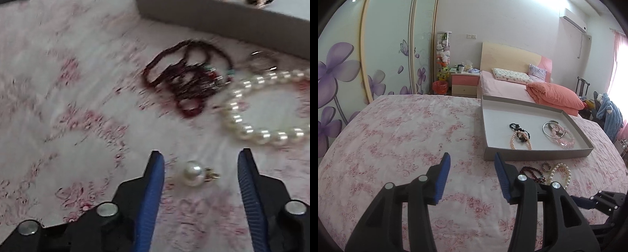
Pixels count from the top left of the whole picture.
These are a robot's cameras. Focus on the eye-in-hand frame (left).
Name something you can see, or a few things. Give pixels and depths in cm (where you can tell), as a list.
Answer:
- dark red bead string (187, 80)
- white pearl bracelet (283, 108)
- metal ring (261, 62)
- single pearl earring (198, 172): 13.3 cm
- grey cardboard tray (290, 20): 14.8 cm

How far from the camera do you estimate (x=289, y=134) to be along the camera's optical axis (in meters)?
0.14

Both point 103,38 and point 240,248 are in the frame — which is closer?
point 240,248

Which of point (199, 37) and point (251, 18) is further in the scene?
point (199, 37)

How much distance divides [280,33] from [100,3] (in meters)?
0.20

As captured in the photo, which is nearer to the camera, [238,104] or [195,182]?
[195,182]

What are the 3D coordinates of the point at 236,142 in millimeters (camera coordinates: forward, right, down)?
(146, 45, 10)

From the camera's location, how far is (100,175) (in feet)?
0.50

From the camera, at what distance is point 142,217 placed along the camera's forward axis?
0.268 feet

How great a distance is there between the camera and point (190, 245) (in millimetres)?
120

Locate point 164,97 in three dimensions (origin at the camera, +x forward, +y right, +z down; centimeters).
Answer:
(17.7, 0.6, -1.9)

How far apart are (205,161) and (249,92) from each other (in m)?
0.06

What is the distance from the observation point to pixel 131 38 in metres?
0.22

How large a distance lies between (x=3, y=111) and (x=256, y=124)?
0.20 metres

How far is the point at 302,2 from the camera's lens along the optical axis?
20.6 centimetres

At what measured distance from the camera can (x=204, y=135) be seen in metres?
0.15

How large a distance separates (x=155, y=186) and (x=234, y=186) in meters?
0.05

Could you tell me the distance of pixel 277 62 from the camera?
17.1cm
